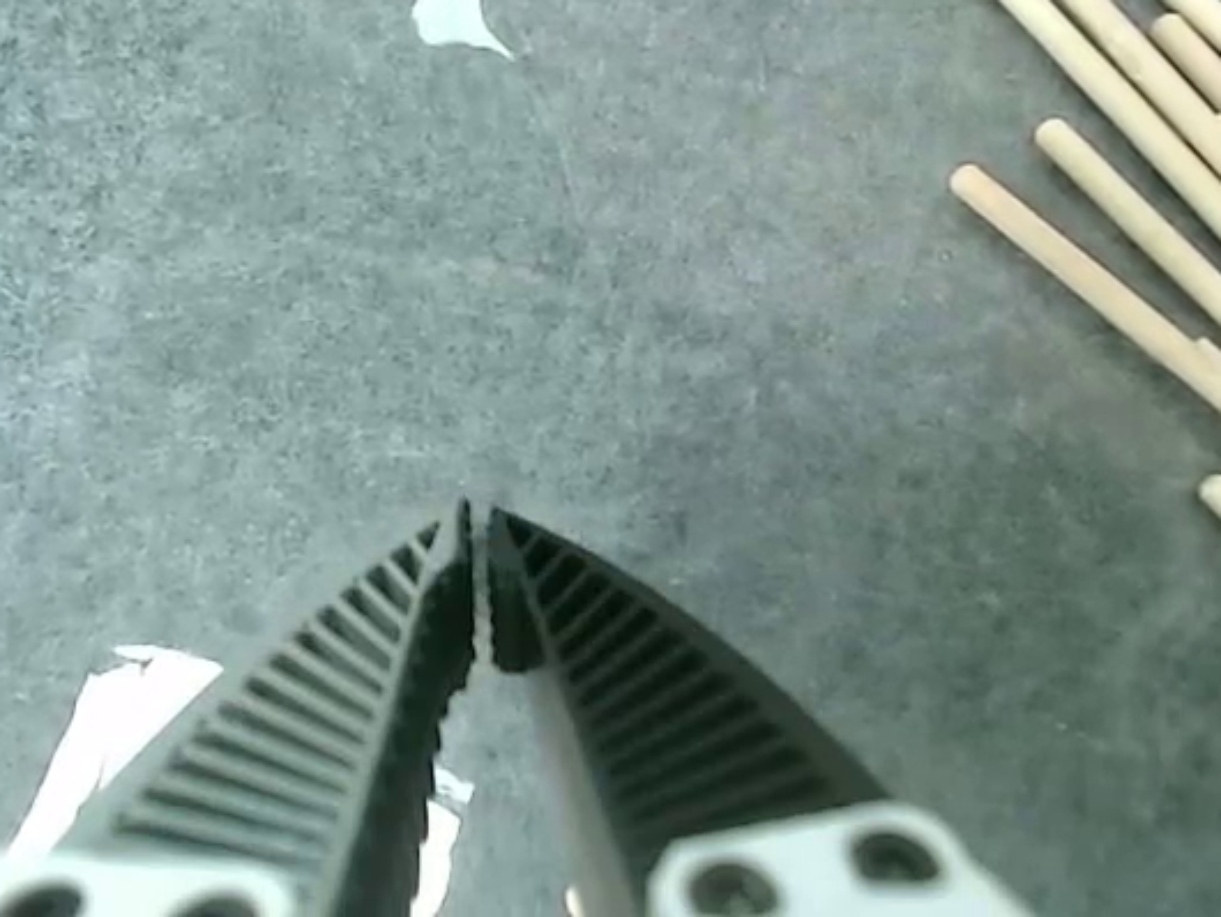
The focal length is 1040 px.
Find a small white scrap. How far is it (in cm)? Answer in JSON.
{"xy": [450, 5], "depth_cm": 20.3}
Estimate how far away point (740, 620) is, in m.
0.176
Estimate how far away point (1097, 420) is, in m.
0.177
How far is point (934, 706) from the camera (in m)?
0.171
